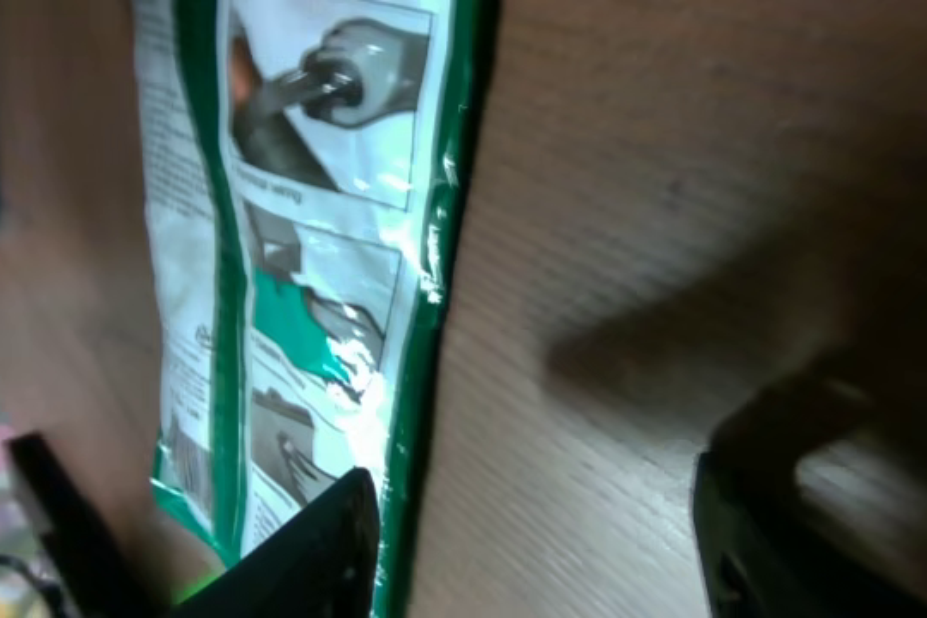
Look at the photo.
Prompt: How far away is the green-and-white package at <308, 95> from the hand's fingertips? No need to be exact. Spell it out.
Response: Nine centimetres

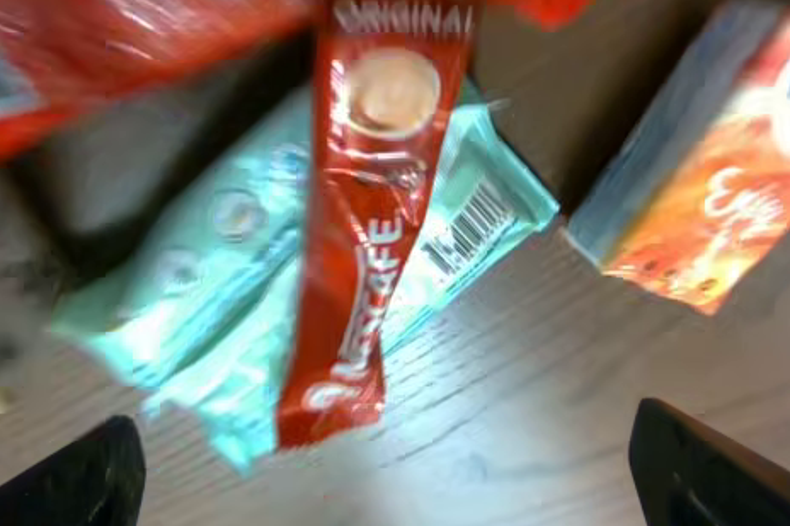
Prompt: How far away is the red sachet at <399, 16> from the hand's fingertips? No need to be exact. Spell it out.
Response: Eight centimetres

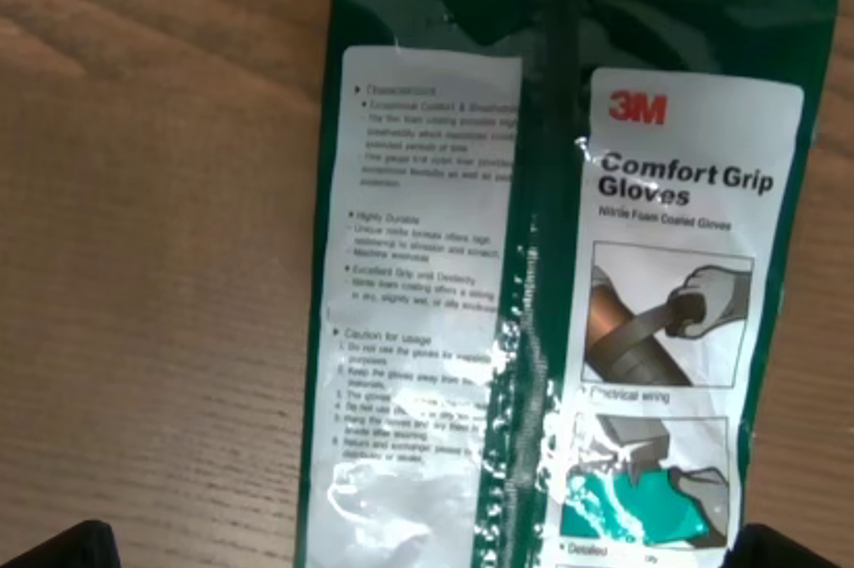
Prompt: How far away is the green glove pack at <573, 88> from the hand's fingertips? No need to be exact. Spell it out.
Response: Fourteen centimetres

